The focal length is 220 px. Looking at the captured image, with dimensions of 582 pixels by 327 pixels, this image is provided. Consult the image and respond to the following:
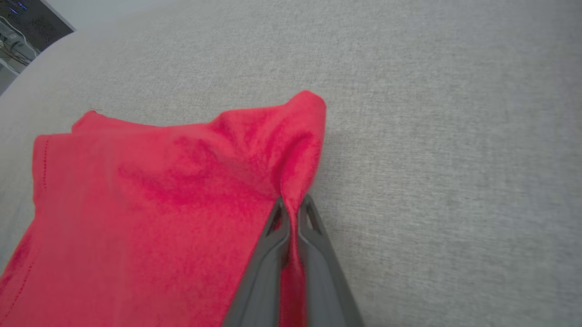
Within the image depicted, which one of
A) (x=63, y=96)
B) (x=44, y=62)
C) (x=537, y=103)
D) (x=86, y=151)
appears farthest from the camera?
(x=44, y=62)

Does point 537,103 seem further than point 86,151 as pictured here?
No

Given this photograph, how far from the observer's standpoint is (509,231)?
0.100 metres

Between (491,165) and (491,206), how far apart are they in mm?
23

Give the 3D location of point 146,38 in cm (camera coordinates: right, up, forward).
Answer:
(-18.3, 18.3, 27.7)

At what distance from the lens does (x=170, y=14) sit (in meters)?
0.299

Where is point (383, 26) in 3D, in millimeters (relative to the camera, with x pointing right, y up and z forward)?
(73, 124, 174)

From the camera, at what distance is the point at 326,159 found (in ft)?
0.443

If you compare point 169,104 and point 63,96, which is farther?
point 63,96

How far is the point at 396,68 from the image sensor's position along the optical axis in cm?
15.1

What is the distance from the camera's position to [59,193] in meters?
0.162

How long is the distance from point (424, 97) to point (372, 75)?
0.124ft

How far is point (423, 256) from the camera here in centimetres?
10.5

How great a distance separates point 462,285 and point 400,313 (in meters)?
0.030

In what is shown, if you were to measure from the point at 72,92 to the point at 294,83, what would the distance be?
11.67 inches

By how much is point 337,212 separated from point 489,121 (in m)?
0.099

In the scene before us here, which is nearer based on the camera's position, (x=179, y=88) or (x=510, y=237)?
(x=510, y=237)

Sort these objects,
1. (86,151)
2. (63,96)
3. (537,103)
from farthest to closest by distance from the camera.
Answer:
(63,96)
(86,151)
(537,103)

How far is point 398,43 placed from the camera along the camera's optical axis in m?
0.161

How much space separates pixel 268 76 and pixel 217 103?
0.047m

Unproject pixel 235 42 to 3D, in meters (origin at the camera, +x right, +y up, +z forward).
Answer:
(-0.053, 0.136, 0.213)

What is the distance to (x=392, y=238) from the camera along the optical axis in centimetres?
11.0

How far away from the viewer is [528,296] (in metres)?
0.090
